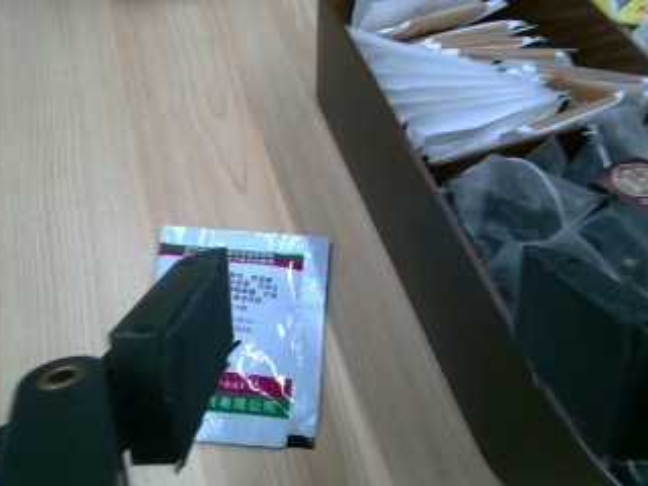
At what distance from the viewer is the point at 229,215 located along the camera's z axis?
197 millimetres

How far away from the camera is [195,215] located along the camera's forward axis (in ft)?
0.645

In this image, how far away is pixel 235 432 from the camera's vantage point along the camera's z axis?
0.505ft

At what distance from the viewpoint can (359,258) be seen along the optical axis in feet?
0.622

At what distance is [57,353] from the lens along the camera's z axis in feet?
0.543

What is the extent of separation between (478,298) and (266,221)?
0.104m

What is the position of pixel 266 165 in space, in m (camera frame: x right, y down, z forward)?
(-0.027, -0.037, 0.212)

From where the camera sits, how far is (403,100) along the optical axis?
16.3 centimetres

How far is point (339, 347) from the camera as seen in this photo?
0.171m

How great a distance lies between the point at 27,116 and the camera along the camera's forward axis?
0.726ft

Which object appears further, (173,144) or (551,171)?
(173,144)

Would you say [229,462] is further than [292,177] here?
No

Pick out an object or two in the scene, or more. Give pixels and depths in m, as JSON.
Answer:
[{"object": "sachet", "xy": [256, 335], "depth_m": 0.170}]

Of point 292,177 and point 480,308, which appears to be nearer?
point 480,308

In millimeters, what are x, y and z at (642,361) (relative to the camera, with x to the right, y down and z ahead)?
(45, 17, 60)

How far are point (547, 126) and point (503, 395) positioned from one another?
0.321ft

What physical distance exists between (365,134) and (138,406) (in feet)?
0.448

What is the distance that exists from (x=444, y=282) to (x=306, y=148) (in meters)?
0.107
